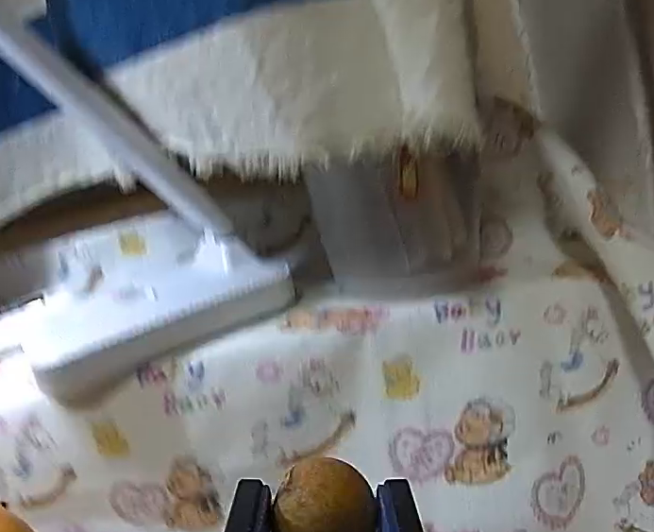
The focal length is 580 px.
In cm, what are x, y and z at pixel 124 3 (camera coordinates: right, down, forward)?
(-7.7, -10.4, 20.0)

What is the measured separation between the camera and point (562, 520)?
9.15 inches

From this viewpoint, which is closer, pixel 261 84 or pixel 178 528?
pixel 261 84

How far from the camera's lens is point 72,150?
0.324 metres

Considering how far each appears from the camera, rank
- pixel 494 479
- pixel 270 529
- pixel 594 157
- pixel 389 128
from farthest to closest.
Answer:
pixel 594 157 → pixel 494 479 → pixel 389 128 → pixel 270 529

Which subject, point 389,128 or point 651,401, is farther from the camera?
point 651,401

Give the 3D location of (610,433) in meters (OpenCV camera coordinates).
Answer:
(0.136, 0.076, 0.246)

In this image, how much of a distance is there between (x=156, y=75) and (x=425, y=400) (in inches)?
6.83

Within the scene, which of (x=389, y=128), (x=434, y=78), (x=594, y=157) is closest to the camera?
(x=434, y=78)

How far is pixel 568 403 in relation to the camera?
0.245 m

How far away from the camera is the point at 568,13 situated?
27.1 cm

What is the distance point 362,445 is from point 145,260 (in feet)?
0.587

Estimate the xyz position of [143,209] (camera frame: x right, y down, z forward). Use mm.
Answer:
(-112, -37, 345)

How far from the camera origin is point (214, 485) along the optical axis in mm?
243

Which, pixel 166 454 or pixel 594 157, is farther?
pixel 594 157

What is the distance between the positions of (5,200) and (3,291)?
7.1 centimetres

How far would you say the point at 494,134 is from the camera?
11.30 inches

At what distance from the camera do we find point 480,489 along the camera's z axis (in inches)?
9.16

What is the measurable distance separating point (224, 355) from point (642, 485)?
21.2 cm

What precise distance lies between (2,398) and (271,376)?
0.130 metres

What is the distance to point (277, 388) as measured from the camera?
241 millimetres

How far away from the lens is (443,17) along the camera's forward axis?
15.3 centimetres

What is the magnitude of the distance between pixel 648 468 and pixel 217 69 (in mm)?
261
